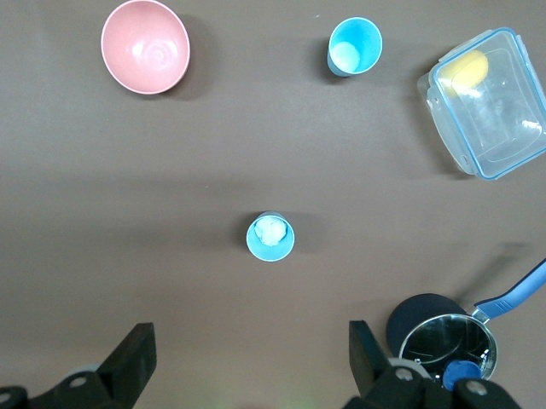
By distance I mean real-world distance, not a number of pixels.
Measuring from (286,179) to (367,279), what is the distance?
0.816 ft

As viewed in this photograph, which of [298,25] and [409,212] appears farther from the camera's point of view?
[409,212]

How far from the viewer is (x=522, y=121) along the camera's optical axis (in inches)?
20.37

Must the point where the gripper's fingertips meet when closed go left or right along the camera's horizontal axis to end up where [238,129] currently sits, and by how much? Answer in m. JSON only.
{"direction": "left", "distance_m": 0.053}

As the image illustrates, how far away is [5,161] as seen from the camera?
580 millimetres

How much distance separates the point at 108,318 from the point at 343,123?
1.907 ft

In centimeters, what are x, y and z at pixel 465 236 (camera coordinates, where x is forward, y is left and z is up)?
(61.3, -35.6, -5.7)

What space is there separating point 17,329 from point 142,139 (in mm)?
462

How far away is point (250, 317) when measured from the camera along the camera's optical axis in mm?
646

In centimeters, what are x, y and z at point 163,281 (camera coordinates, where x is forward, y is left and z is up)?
(63.0, 21.4, -14.5)

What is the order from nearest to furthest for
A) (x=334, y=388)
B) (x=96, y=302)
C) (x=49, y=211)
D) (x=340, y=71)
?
1. (x=340, y=71)
2. (x=49, y=211)
3. (x=96, y=302)
4. (x=334, y=388)

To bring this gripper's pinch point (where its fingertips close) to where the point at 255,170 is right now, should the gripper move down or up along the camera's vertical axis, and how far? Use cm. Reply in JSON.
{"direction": "up", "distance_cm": 12.2}

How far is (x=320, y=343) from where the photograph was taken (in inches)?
25.94

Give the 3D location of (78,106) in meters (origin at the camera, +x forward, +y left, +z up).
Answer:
(0.564, 0.338, 0.171)

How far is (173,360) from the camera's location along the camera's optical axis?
66.6cm

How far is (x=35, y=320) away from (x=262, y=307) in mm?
449

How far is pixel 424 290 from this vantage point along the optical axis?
63.5cm

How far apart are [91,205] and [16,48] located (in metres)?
0.284

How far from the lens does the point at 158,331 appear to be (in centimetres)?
65.1

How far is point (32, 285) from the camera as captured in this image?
0.629 metres

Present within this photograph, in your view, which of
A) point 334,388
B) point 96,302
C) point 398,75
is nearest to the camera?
point 398,75

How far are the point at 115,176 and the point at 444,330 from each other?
2.189ft

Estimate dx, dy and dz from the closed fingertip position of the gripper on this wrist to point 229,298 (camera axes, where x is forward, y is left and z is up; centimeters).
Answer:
(47.4, 7.8, -12.0)

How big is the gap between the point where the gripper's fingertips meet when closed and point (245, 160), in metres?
0.445

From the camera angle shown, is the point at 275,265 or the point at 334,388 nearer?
the point at 275,265

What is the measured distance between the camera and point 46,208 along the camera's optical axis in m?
0.599

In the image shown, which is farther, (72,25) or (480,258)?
(480,258)
